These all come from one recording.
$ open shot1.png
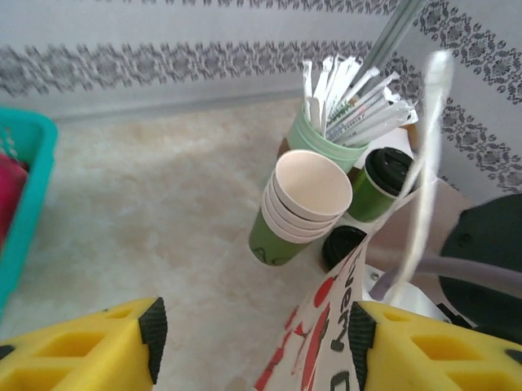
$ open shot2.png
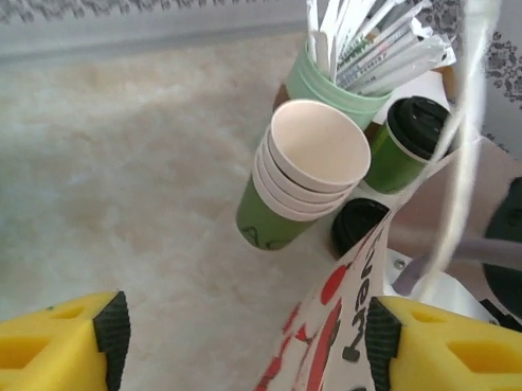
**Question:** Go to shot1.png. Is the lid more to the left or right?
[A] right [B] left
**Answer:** A

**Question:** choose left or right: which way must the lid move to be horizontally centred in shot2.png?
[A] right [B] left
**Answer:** B

